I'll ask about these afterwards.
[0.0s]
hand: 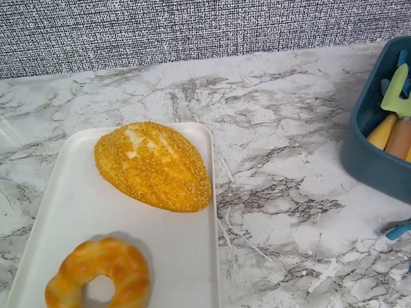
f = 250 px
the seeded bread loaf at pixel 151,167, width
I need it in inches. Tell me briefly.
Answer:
roughly 3.5 in
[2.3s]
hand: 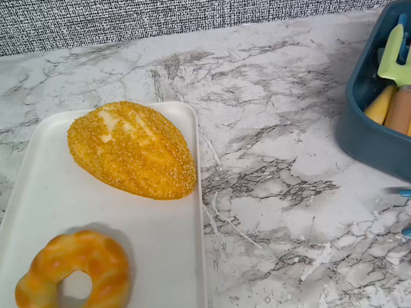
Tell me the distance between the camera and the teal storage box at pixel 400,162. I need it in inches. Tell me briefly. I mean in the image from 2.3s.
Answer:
Depth: 10.1 in.
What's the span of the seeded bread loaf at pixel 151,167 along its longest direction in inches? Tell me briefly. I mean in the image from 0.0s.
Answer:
6.1 in end to end.
